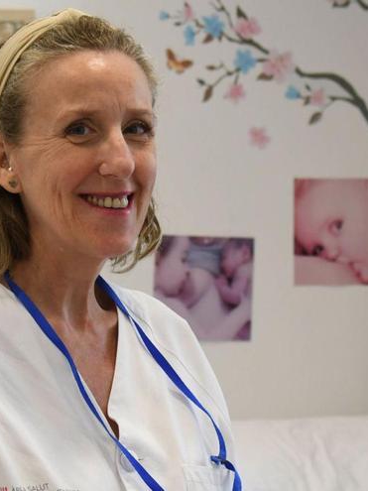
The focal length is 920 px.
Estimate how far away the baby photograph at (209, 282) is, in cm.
268.9
